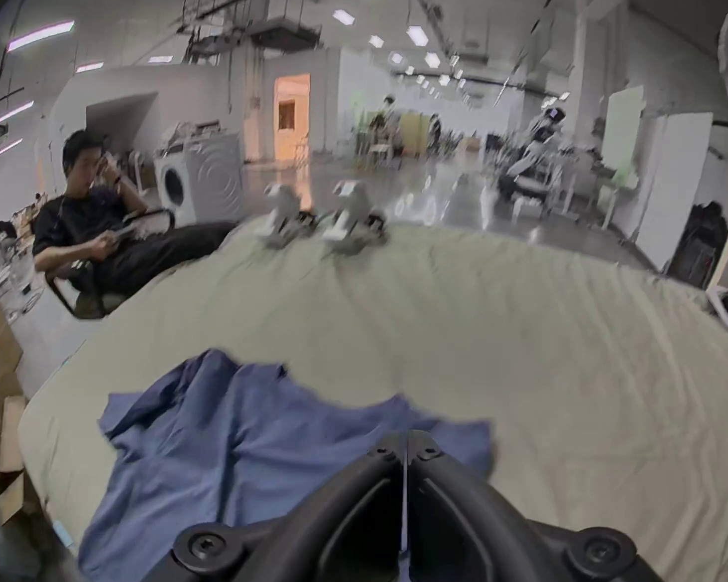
**Question:** Say whether pixel <384, 72> sits closer to the lens than pixel <525, 454> does.
**Answer:** no

**Question:** Tell me which of pixel <194, 237> and pixel <226, 378> sits nearer to the lens.
**Answer:** Pixel <226, 378>, by the look of it.

**Question:** I'm wondering how far pixel <525, 454> is from pixel <194, 237>.
**Answer:** Straight line: 0.91 metres.

**Question:** Depth reading at pixel <467, 187>?
**Answer:** I'd say 4.06 metres.

**Question:** What distance is there between pixel <226, 378> and pixel <252, 212>?
**Answer:** I get 2.80 metres.

**Question:** From the camera's point of view, which is nearer: pixel <332, 153> or pixel <252, 212>?
**Answer:** Pixel <252, 212>, I think.

